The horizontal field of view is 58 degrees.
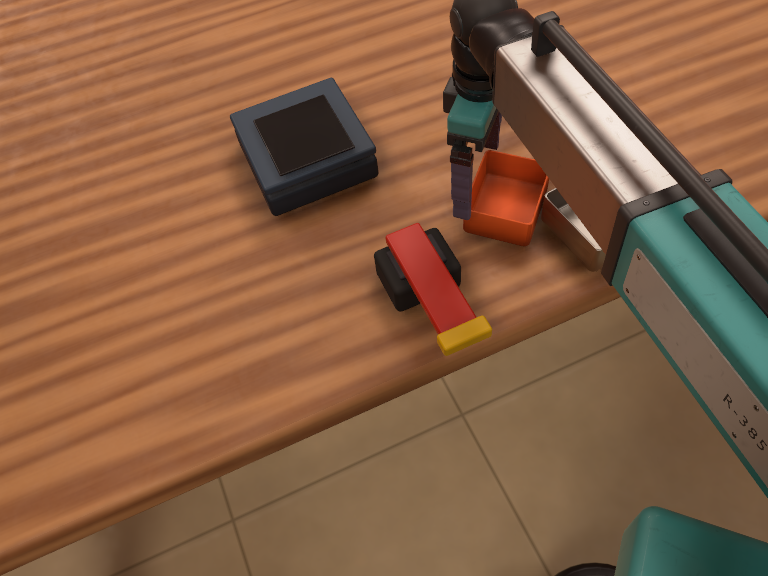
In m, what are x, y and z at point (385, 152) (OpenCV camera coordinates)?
(0.002, -0.219, 1.125)

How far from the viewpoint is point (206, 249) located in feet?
3.44

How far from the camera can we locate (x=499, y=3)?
746 millimetres

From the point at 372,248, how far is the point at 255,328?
206mm

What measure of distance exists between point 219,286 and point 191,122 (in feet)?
1.15

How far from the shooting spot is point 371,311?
3.179 ft

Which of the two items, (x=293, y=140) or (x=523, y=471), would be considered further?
(x=523, y=471)

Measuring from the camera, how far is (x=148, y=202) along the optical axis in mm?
1109

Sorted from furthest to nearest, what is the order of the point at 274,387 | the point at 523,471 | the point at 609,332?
1. the point at 609,332
2. the point at 523,471
3. the point at 274,387

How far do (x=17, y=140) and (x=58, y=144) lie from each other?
7.9 cm

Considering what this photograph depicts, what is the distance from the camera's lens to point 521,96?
67.1cm

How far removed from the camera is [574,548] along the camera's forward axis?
60.43 inches

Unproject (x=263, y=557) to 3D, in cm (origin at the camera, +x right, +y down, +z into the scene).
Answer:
(-27.3, 61.0, 157.8)

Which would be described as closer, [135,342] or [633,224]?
[633,224]

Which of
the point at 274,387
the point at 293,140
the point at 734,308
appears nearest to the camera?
the point at 734,308

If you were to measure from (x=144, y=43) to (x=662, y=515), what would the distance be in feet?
3.96

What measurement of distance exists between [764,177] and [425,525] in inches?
39.80

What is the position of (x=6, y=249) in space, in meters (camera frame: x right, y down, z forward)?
(-0.586, -0.060, 1.081)

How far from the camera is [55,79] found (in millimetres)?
1289

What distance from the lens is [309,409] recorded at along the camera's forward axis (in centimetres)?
89.8

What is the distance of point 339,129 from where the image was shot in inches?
41.60

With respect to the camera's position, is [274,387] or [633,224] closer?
[633,224]

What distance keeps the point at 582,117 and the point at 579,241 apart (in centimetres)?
35.8
